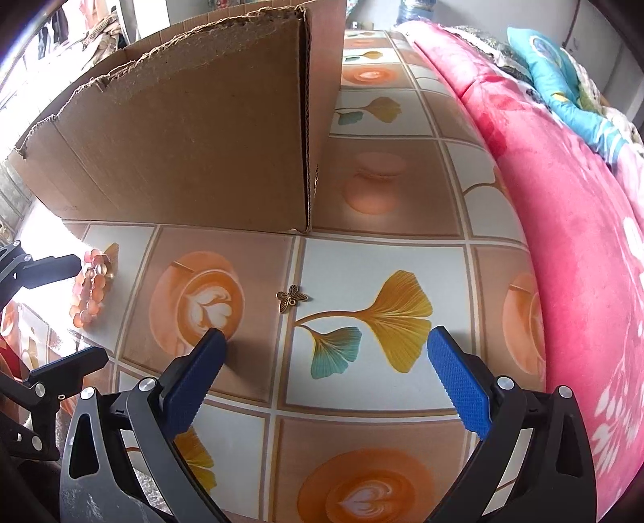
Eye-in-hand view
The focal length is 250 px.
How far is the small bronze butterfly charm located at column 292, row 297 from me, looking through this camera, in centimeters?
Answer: 12.2 centimeters
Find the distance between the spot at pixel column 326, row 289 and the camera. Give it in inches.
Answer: 4.9 inches
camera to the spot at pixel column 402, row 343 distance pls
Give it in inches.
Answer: 4.3 inches
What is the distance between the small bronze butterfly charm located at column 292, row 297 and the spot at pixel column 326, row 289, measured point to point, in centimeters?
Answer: 1.7 centimeters
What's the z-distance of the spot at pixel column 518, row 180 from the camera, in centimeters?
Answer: 16.7 centimeters
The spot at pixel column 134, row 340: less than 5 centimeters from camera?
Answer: no
